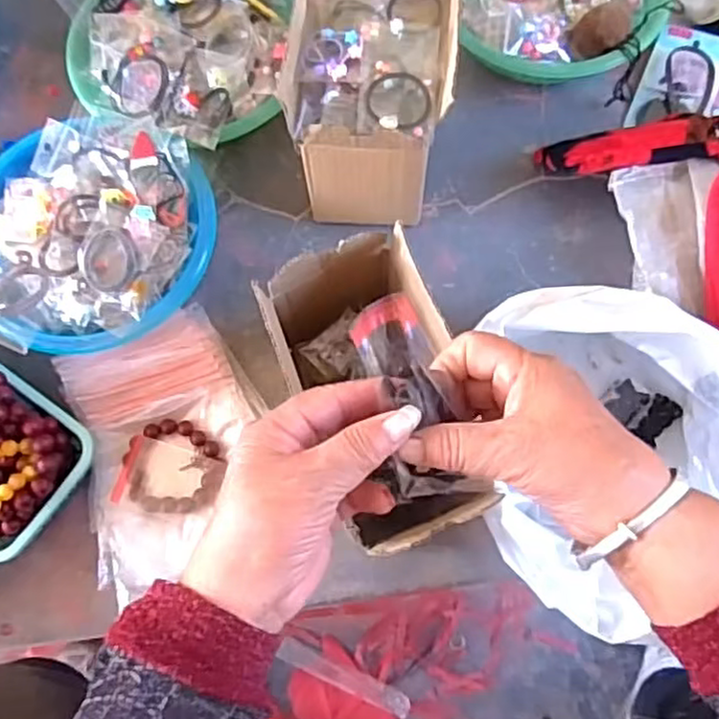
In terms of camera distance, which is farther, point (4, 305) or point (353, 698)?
point (353, 698)

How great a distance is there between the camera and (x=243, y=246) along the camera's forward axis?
684mm

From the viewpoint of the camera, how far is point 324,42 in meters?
0.551

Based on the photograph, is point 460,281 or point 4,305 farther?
point 460,281

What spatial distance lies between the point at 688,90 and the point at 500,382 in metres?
0.556

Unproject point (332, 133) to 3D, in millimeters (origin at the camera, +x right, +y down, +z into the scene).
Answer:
(-21, -173, 524)

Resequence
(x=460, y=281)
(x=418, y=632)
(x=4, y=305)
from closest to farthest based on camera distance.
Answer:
(x=4, y=305) → (x=460, y=281) → (x=418, y=632)

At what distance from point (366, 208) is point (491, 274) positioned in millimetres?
138

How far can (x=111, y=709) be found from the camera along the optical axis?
0.277 metres

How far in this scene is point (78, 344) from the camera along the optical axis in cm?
57.6

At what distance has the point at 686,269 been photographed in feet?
2.043

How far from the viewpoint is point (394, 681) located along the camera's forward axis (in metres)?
0.744

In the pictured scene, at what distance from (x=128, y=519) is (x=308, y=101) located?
384mm

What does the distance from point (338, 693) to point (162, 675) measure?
519 millimetres

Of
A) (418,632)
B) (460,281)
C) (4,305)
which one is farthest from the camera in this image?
(418,632)

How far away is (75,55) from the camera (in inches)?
25.87

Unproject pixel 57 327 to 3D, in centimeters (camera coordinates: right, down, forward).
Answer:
(-26.6, -2.9, 60.3)

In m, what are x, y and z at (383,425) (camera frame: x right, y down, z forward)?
(0.011, 0.029, 0.313)

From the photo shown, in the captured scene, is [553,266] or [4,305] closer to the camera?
[4,305]

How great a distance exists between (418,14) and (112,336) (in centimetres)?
36.7

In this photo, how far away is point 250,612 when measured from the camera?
0.292m

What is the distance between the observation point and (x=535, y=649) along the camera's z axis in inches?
29.42

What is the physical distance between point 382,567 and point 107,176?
1.377 ft
